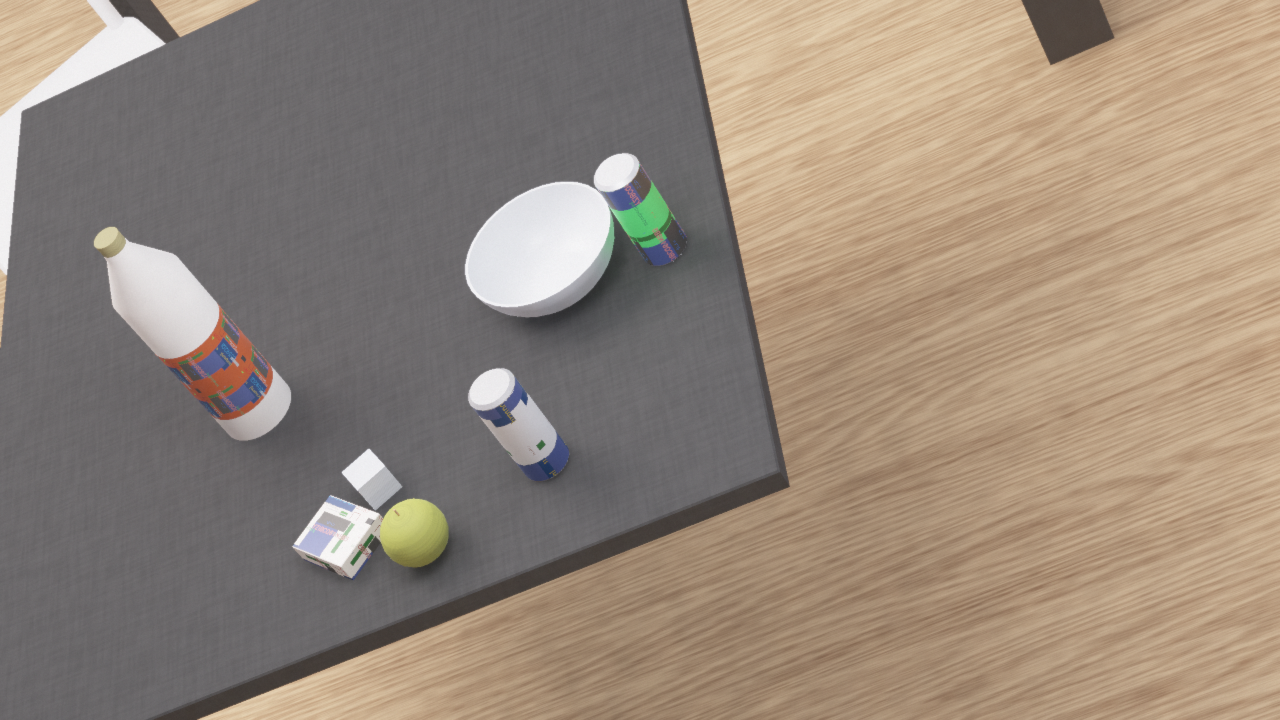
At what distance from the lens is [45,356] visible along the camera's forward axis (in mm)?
3130

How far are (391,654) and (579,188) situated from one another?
113.3 centimetres

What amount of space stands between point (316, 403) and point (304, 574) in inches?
9.63

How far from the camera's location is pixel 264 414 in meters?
2.842

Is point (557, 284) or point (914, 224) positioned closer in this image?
point (557, 284)

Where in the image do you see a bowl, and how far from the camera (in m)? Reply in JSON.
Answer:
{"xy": [542, 250], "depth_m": 2.835}

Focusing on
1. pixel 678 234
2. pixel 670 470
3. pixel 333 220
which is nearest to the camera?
pixel 670 470

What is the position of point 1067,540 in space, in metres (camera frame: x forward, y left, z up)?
(3.296, -0.561, -0.237)

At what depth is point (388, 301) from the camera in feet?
9.544

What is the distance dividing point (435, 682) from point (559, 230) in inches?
40.10

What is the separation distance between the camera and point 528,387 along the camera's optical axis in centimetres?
271.7

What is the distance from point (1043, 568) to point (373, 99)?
105.9 centimetres

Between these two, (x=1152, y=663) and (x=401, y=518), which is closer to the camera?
(x=401, y=518)

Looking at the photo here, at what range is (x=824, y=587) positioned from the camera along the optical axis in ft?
11.228

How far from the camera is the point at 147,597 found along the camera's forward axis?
109.12 inches

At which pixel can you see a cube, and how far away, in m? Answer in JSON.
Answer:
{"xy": [372, 479], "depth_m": 2.679}

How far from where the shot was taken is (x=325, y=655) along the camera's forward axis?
2.609 m

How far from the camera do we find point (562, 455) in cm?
260.7

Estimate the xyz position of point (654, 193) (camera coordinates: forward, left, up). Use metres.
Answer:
(2.687, -0.016, 0.178)
